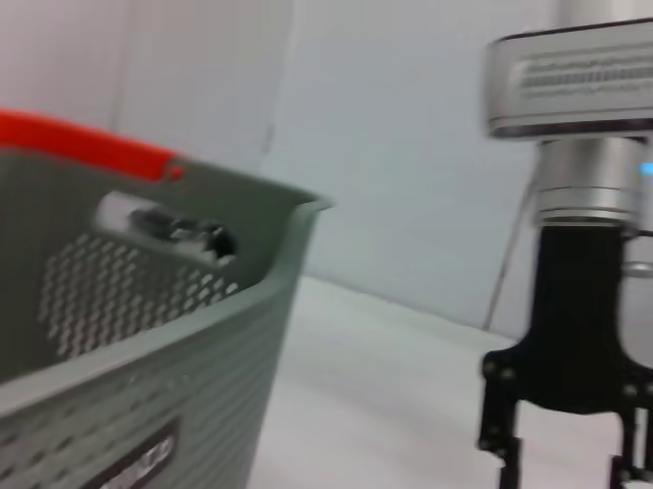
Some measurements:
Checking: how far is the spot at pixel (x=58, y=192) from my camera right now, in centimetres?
44.1 centimetres
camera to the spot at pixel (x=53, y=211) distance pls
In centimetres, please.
44.3 centimetres
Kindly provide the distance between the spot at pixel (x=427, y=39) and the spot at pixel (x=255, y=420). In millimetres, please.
657 millimetres
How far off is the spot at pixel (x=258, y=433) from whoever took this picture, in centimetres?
36.5 centimetres
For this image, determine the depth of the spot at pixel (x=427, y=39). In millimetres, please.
853 millimetres
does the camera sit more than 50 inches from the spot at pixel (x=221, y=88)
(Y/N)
N
